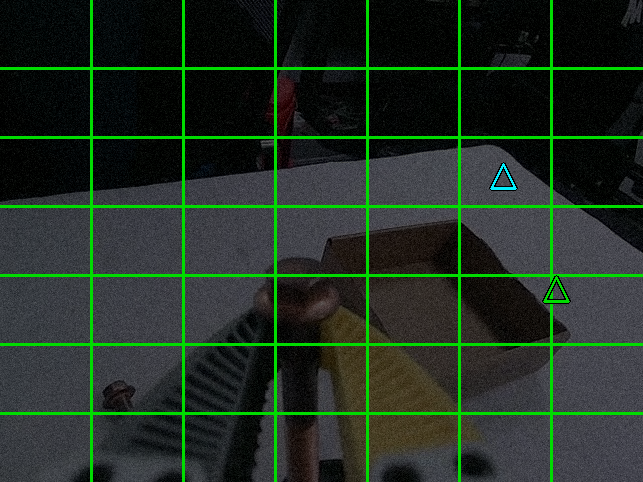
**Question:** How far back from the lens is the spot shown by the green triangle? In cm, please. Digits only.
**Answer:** 48.8

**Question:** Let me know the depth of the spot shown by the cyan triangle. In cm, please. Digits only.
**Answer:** 67.4

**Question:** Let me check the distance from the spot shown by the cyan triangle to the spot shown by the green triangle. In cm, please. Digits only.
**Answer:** 23.7

